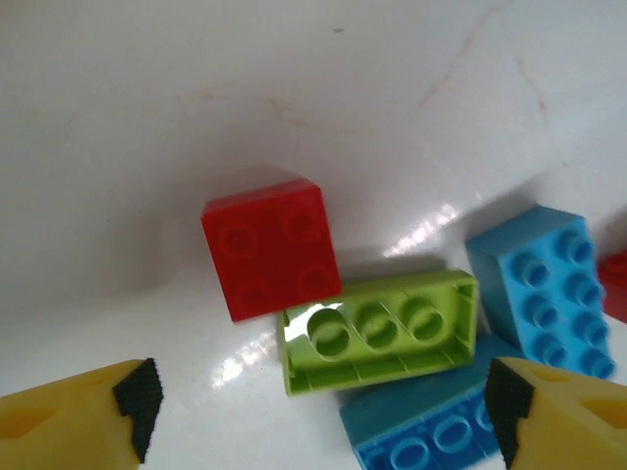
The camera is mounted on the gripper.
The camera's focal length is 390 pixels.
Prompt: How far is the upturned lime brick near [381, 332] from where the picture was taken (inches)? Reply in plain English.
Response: About 4.9 inches from the camera.

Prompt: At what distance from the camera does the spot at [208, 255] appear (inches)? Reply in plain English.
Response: 4.6 inches, roughly.

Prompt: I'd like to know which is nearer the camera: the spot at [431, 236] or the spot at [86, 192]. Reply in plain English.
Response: The spot at [86, 192] sits closer.

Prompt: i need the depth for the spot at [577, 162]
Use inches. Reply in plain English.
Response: 5.3 inches from the camera.

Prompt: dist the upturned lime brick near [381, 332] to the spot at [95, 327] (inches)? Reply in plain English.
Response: Estimated: 3.5 inches.

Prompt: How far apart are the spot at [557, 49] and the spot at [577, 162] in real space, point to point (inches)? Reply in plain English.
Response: That's roughly 1.5 inches.

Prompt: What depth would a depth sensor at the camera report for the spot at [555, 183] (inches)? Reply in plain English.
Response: Looks like 5.3 inches.

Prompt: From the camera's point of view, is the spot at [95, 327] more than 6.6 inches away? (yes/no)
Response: no

